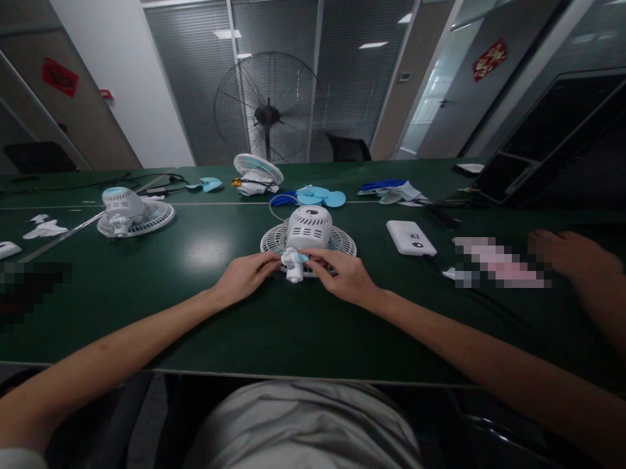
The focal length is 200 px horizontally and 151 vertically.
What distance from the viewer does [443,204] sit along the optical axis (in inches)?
31.77

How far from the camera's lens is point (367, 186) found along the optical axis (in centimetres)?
84.8

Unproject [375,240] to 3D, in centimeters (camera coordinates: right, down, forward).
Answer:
(15.3, 1.9, 58.0)

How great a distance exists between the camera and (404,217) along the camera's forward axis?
0.711 metres

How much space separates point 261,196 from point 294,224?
0.461m

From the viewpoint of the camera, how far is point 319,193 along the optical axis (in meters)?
0.747

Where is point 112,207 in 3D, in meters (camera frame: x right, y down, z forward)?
(-0.535, -0.096, 0.433)

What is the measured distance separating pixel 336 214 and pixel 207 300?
1.700ft

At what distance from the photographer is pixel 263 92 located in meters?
1.187

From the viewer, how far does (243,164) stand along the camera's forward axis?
2.364 feet

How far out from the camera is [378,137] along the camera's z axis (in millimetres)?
2988

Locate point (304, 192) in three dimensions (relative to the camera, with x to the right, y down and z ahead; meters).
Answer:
(-0.033, -0.205, 0.746)

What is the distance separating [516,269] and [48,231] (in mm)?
1246

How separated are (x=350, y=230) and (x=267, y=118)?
137.9 centimetres

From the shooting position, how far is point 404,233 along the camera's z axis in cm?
57.4

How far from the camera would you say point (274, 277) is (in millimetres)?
427
